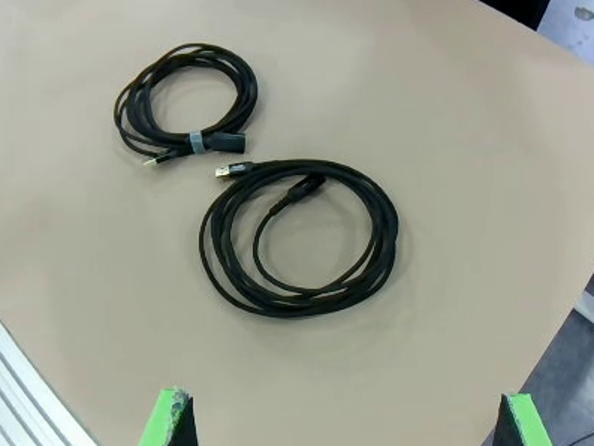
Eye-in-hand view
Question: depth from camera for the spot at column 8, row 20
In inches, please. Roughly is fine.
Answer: Approximately 26 inches.

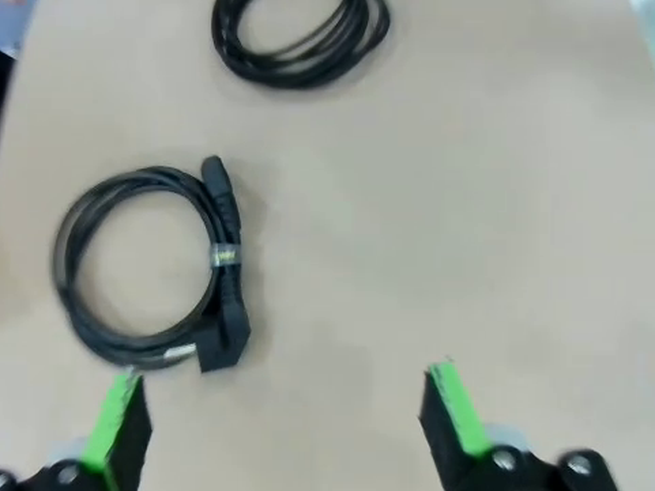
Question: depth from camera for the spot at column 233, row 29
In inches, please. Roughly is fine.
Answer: Approximately 15 inches.

